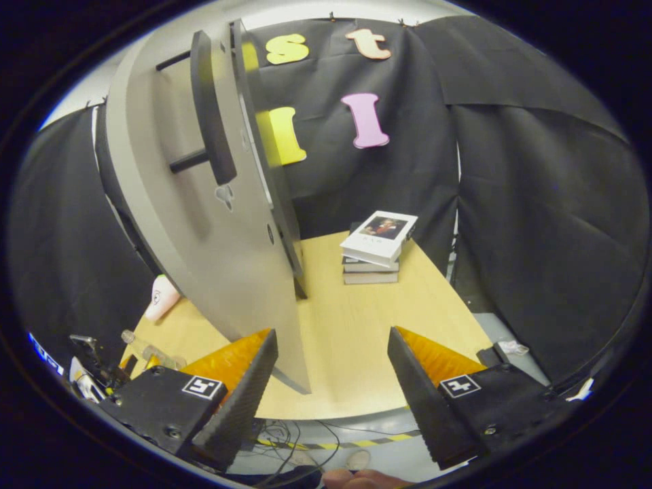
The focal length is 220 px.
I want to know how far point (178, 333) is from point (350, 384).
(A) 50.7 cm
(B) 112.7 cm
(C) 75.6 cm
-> A
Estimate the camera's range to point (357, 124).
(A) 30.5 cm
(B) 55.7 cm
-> B
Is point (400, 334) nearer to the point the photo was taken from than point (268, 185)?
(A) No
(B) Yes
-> B
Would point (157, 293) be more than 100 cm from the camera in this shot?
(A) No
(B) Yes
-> A
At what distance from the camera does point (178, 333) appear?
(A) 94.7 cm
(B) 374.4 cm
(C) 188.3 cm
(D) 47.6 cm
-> D
